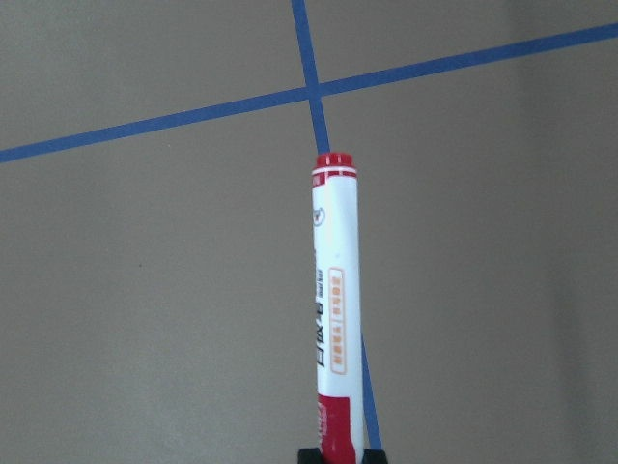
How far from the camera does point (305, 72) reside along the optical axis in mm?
348

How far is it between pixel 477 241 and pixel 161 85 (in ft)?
0.922

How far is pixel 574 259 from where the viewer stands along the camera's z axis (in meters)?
0.349

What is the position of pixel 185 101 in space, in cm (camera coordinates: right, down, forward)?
(-9.9, -10.6, 36.0)

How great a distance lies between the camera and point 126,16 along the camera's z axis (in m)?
0.355

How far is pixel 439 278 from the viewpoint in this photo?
1.187 feet

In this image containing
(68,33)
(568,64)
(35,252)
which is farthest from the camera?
(35,252)

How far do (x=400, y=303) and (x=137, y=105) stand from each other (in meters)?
0.268

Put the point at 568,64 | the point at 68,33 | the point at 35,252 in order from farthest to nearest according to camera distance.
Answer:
1. the point at 35,252
2. the point at 68,33
3. the point at 568,64

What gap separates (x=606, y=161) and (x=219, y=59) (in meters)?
0.306

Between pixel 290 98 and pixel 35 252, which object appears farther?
pixel 35 252

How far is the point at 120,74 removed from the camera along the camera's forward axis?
1.188 ft

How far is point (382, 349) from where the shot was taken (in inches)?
14.78

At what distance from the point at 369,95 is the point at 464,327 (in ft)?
0.659

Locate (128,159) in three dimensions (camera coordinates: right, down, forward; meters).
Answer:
(-0.150, -0.061, 0.372)

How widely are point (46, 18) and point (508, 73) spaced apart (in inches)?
14.43

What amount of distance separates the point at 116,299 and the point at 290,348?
0.518 feet

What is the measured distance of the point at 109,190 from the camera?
14.88 inches

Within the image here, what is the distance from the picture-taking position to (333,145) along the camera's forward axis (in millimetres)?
355

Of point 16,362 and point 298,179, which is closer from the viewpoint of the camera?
point 298,179

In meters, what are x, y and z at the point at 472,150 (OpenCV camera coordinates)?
(0.126, -0.064, 0.345)

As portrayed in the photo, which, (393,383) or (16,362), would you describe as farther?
(16,362)

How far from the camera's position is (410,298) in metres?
0.366
